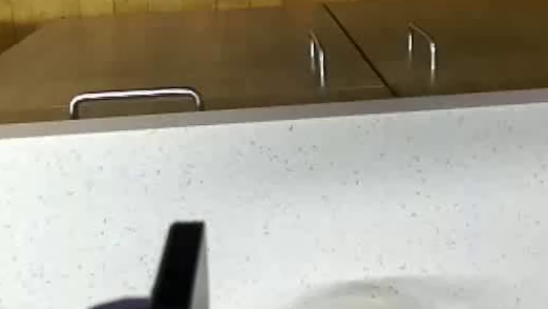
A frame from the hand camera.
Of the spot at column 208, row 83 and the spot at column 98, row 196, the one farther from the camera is the spot at column 208, row 83.
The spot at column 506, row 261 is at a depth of 53.5 cm.
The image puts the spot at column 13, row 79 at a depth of 83.0 cm.
